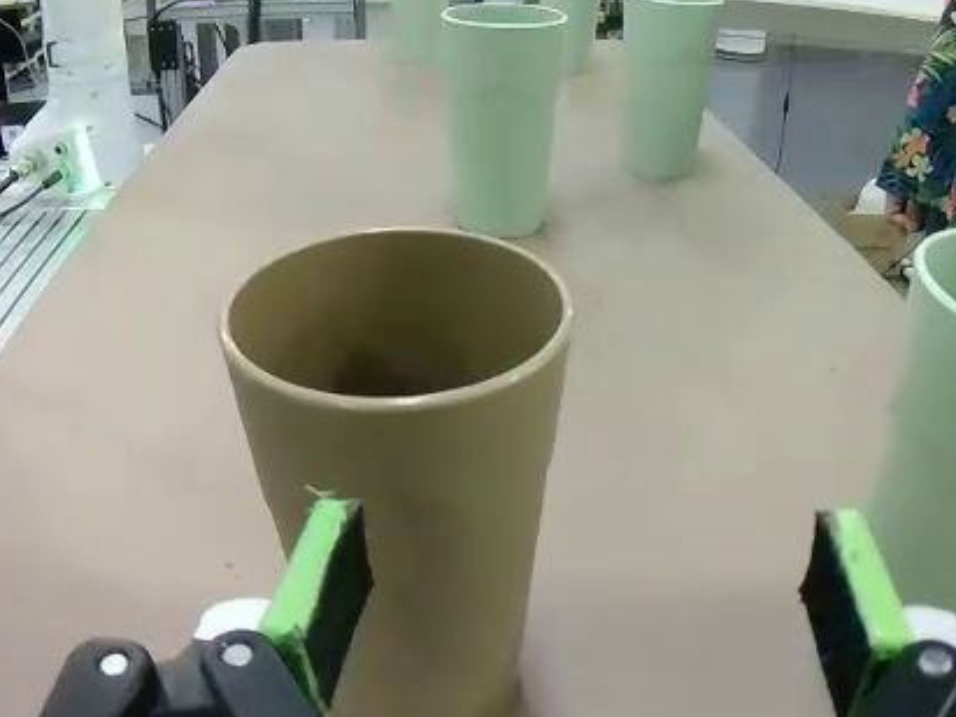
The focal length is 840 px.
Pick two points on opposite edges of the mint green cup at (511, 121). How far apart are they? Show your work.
True size ≈ 7.2 cm
Edge pixels: (452, 121), (554, 121)
Size in pixels = 554 − 452 = 102 px
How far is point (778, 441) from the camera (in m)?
0.413
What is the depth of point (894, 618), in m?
0.096
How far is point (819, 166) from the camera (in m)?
3.471
